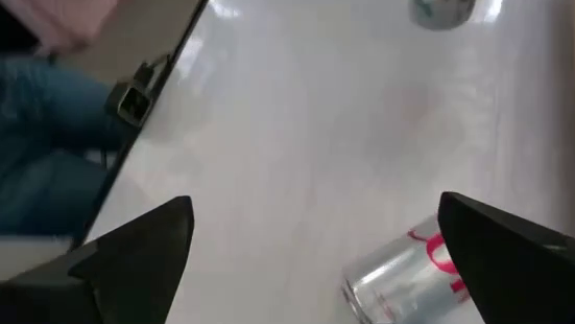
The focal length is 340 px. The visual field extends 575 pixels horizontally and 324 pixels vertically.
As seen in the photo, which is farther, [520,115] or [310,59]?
[310,59]

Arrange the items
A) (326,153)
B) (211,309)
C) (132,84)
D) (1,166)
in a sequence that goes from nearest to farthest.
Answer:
(211,309) → (326,153) → (132,84) → (1,166)

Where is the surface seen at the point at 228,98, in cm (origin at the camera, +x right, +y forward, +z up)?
(-7.8, 44.3, 8.3)

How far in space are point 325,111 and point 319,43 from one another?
10.7cm

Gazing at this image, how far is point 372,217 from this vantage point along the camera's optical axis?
0.337m

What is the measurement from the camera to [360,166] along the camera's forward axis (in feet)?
1.188

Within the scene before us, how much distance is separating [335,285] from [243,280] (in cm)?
9.2

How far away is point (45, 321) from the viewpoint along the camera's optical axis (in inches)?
1.82

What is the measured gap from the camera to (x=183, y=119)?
1.465 feet

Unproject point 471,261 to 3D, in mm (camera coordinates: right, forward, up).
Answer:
(51, 93, -27)

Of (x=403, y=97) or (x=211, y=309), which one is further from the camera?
(x=403, y=97)

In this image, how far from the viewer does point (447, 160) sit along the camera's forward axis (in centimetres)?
34.3

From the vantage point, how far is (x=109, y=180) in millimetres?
434

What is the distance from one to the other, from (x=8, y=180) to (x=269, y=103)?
53.0 centimetres

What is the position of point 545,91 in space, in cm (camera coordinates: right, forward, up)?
(26.6, 34.8, 7.3)

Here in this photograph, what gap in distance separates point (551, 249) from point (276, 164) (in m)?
0.322

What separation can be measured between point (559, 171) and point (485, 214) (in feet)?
0.984

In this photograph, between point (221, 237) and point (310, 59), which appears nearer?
point (221, 237)

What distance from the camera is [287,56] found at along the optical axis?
1.472ft

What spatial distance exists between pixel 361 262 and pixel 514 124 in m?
0.218

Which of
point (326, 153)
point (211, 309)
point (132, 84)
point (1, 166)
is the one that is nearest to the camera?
point (211, 309)

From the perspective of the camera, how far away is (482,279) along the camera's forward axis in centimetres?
8.9

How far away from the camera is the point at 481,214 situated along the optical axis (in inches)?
3.58
